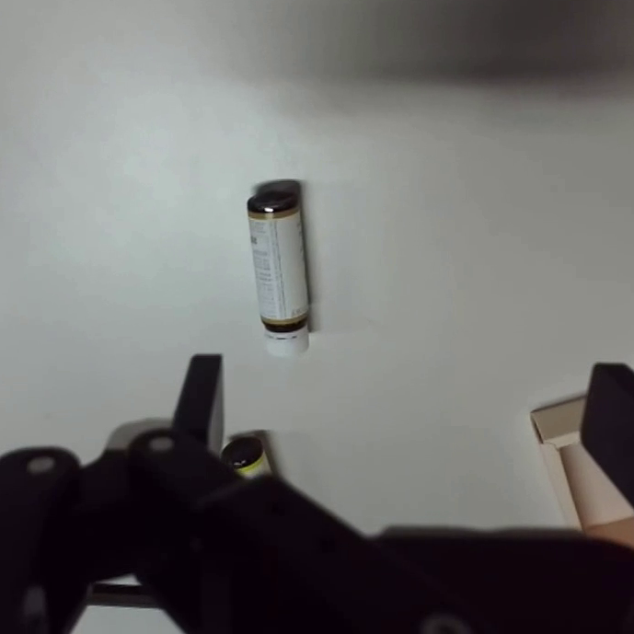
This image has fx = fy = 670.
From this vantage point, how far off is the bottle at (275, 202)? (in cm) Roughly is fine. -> It's 31 centimetres away.
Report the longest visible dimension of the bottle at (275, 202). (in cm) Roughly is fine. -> I make the bottle at (275, 202) about 9 centimetres.
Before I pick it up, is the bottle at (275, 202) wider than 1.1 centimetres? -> Yes.
